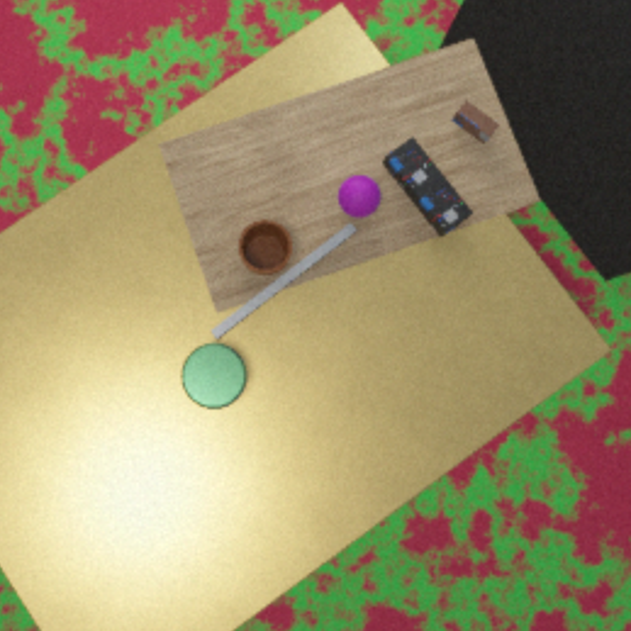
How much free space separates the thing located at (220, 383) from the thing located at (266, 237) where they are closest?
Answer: 4 in.
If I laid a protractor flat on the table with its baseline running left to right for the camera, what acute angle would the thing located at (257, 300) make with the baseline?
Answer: 38 degrees.
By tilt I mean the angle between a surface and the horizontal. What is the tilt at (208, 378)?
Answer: 0 degrees.
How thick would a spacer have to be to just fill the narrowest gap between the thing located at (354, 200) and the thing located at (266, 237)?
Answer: 3 in.
